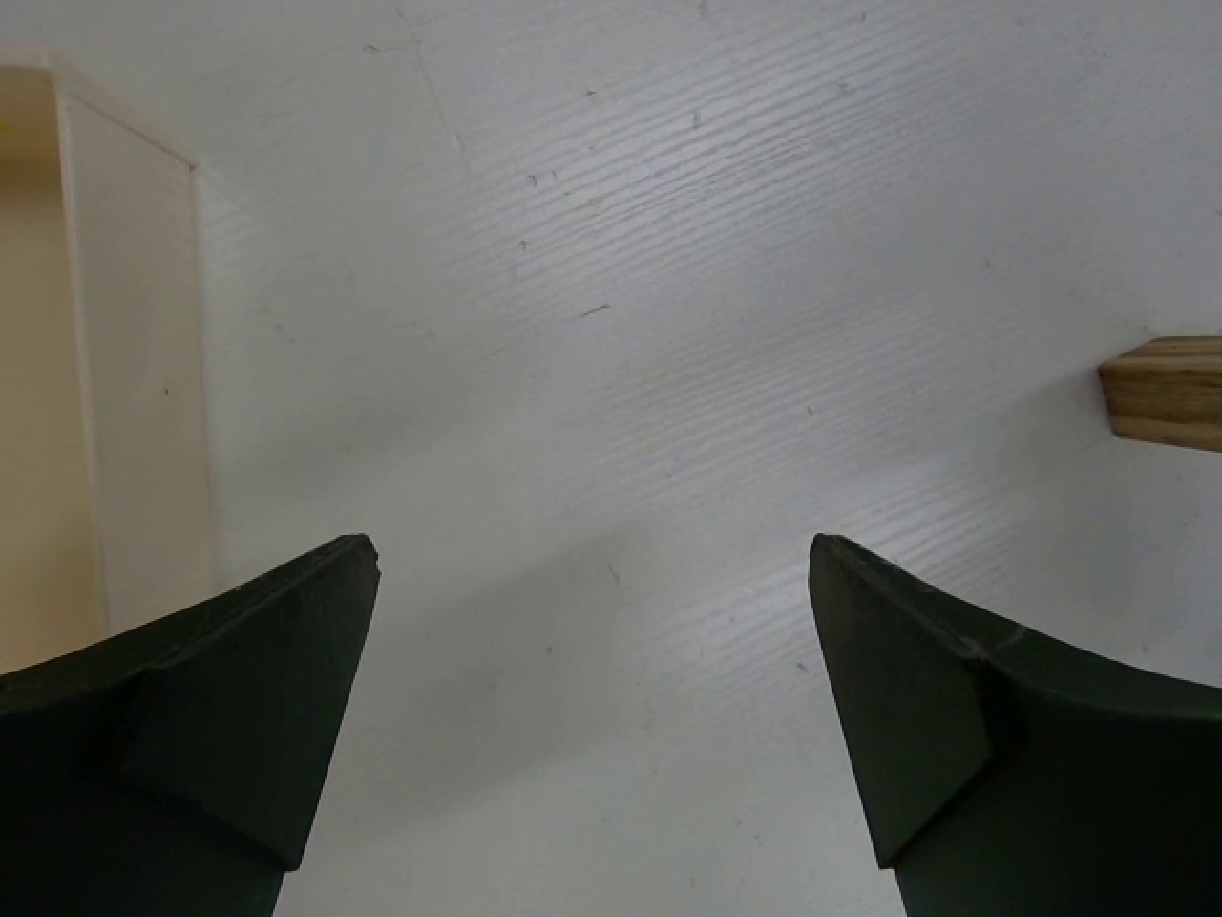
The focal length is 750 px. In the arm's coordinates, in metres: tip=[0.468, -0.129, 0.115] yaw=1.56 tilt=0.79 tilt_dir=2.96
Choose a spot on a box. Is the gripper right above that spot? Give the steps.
Box: at (104, 469)
Spot straight below the gripper: (548, 486)
Offset right in the picture ≈ -0.102 m
Offset up in the picture ≈ 0.016 m
Picture right, in the arm's axes = (cos(yaw), sin(yaw)) = (cos(1.56), sin(1.56)) = (0.011, 1.000)
Picture up, in the arm's axes = (-sin(yaw), cos(yaw)) = (-1.000, 0.011)
Move = offset right × picture right + offset up × picture up = -0.102 × (0.011, 1.000) + 0.016 × (-1.000, 0.011) = (-0.017, -0.102) m
Goal = tip + move = (0.468, -0.129) + (-0.017, -0.102) = (0.451, -0.231) m
Distance to move = √((-0.017)² + (-0.102)²) = 0.103 m
Lined up (within 0.02 m)? 0.103 ≥ 0.02, so no
